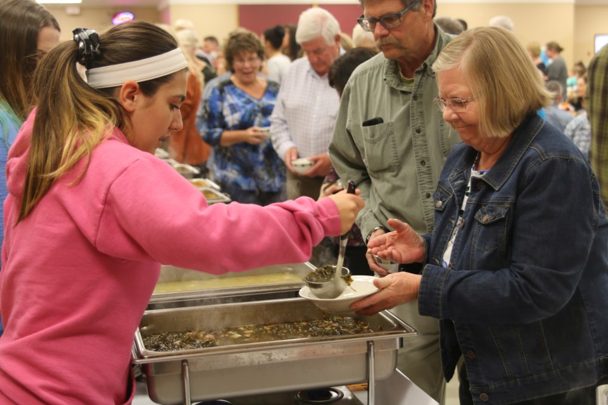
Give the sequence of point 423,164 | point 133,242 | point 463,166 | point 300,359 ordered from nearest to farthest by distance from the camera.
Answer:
1. point 133,242
2. point 300,359
3. point 463,166
4. point 423,164

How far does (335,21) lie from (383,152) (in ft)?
5.75

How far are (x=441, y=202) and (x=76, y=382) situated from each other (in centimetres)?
97

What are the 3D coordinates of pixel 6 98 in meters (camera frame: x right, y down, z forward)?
(-0.81, -0.28, 1.85)

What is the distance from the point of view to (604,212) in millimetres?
1543

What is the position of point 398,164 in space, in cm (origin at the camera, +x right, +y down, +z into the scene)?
(29, -12, 209)

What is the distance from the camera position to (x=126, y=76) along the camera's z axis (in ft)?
3.98

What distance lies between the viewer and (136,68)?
1217 millimetres

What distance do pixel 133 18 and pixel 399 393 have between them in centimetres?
100

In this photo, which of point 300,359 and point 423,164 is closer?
point 300,359

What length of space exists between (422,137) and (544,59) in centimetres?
824

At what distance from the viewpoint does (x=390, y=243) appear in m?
1.77

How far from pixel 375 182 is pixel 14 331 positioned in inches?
49.9

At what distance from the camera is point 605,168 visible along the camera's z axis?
101 inches

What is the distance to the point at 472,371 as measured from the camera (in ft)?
4.96

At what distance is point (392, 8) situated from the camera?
6.53 ft

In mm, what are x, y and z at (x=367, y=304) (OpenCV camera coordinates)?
(143, 228, 1521)

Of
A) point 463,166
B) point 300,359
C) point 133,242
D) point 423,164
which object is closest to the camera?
point 133,242

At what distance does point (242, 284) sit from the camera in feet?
7.98

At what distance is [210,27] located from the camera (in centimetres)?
1166

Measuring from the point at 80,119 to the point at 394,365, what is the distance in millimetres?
814

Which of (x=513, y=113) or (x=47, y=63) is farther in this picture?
(x=513, y=113)

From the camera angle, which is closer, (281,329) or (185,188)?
(185,188)
